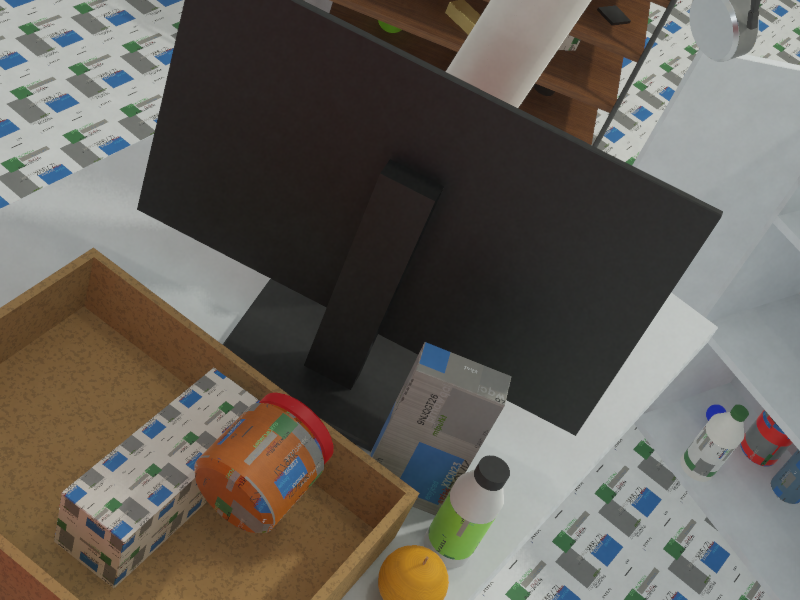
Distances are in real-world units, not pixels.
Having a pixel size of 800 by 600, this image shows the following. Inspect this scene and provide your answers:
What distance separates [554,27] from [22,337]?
1.933ft

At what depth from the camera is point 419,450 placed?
47.17 inches

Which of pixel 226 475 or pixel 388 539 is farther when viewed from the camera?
pixel 388 539

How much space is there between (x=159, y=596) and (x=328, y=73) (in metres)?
0.477

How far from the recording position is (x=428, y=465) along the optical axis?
1.209 metres

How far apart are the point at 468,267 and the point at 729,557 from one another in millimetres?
1329

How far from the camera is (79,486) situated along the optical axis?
42.04 inches

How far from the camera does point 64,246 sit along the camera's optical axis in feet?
4.418

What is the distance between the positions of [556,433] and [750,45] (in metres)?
0.482

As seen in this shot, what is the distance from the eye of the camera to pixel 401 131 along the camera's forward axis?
3.730 ft

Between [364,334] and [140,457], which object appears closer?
[140,457]

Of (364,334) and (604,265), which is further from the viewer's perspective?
(364,334)

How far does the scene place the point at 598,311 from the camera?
118.0cm

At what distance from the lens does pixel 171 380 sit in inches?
49.83

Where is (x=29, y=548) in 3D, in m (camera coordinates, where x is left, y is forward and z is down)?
(0.316, 1.095, 0.212)

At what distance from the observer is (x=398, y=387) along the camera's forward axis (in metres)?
1.343

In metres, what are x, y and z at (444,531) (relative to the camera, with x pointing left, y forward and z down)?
(-0.041, 1.191, 0.215)
